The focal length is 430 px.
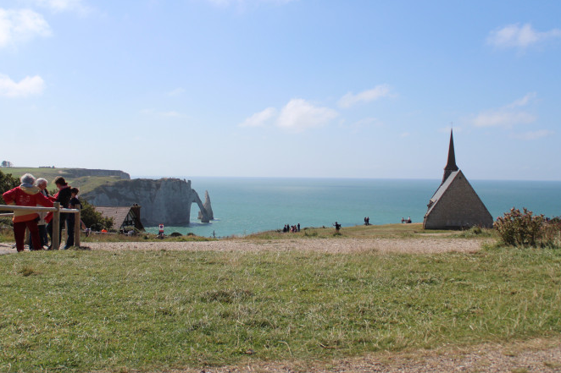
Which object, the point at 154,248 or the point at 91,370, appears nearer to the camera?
the point at 91,370

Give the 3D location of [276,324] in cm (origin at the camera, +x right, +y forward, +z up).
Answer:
(-4, 519, -164)

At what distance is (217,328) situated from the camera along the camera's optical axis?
5.03m

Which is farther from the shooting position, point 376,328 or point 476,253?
point 476,253

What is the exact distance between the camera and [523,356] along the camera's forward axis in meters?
4.30

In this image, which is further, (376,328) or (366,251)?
(366,251)

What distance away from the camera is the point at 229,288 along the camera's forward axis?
22.1ft

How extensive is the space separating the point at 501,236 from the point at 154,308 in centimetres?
1053

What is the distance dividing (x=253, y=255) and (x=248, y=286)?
147 inches

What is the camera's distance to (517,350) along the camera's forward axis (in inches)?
175

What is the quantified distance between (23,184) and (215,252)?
4938mm

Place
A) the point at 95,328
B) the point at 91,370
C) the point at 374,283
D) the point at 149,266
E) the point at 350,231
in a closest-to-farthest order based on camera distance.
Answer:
the point at 91,370
the point at 95,328
the point at 374,283
the point at 149,266
the point at 350,231

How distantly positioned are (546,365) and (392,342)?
4.64 feet

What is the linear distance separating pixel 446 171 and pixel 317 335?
49715 millimetres

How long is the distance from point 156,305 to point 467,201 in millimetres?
40623

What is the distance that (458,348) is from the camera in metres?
4.51

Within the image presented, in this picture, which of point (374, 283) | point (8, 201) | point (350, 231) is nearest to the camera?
point (374, 283)

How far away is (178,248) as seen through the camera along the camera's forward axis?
44.9ft

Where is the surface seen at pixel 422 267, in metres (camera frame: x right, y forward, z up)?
(2.86, 8.77, -1.64)

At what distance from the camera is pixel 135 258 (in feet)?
32.4

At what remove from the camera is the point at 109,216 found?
45.3 m

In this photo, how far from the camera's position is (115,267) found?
8.40 metres

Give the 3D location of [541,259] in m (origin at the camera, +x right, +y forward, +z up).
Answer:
(5.58, 9.28, -1.56)
